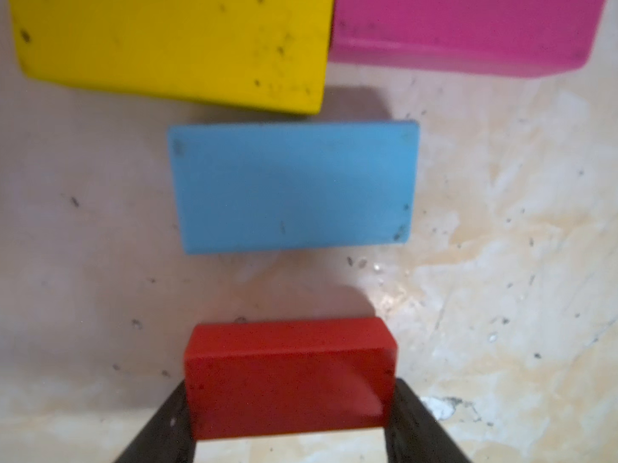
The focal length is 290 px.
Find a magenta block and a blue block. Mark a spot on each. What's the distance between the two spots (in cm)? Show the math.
Magenta block: at (513, 29), depth ≈ 6.2 cm
Blue block: at (278, 186), depth ≈ 6.8 cm
Offset across the image ≈ 6.0 cm
Depth offset = 6.8 - 6.2 = 0.6 cm
Straight-line distance = sqrt(offset across the image^2 + depth offset^2) = sqrt(6.0^2 + 0.6^2) = 6.0 cm
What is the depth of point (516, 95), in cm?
8.0
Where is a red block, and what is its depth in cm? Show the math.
Location: (275, 377)
Opposite edges: (185, 382), (395, 374)
Size in the image = sqrt((395 - 185)^2 + (382 - 374)^2) = 210 px
Physical size ≈ 6.0 cm
Distance = focal length * physical size / size in the image = 290 * 6.0 / 210 = 8.3 cm
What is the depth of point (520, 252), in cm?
9.5
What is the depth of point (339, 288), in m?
0.09
